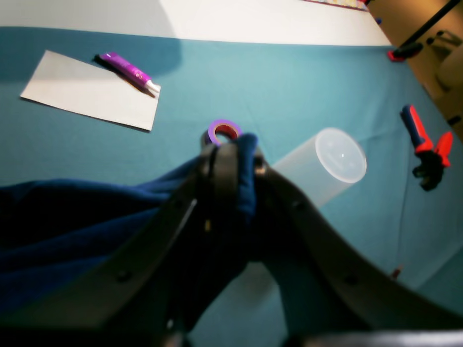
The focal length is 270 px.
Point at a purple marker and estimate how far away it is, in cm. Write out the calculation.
Pixel: (111, 57)
Edges: (105, 53), (159, 91)
Size in the image = √((159 - 105)² + (91 - 53)²) = 66 px
True size ≈ 7.9 cm
Depth = focal length · true size / size in the image = 270 · 7.9 / 66 = 32.3 cm
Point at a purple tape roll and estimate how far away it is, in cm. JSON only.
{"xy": [223, 126], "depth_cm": 36.6}
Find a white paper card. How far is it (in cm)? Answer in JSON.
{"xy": [71, 85], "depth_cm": 31.3}
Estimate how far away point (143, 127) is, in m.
0.33
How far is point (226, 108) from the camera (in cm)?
39.4
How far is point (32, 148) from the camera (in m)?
0.27
